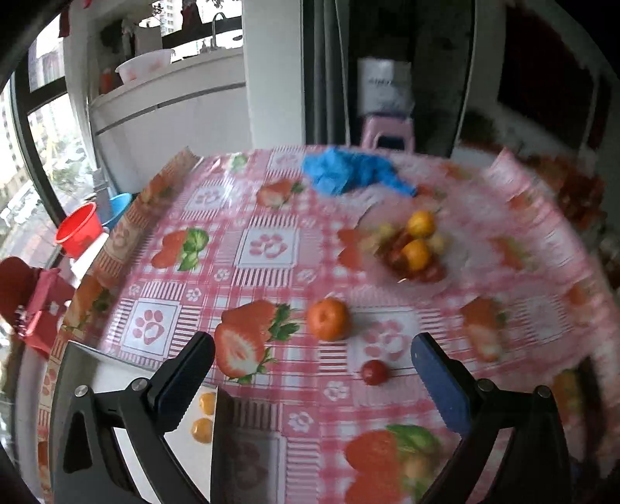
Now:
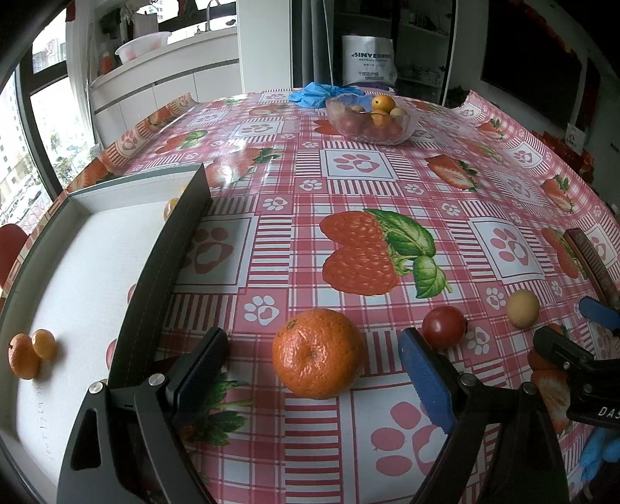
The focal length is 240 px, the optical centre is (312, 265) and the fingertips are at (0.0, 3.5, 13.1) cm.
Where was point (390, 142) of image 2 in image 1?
[427, 292]
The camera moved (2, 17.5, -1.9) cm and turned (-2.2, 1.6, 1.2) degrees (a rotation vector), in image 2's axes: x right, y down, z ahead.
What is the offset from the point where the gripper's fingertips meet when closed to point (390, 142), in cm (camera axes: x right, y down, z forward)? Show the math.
Match in image 1: (427, 292)
Lens distortion: too large to triangulate
Depth by eye ≈ 26.5 cm
Right of the camera ≈ 10.0 cm
Down from the camera ≈ -15.7 cm
Offset = (right, down, depth) - fingertips = (10.0, -15.7, 26.5) - (0.0, 3.5, 13.1) = (10.0, -19.2, 13.4) cm
Is that point where the fingertips would close? no
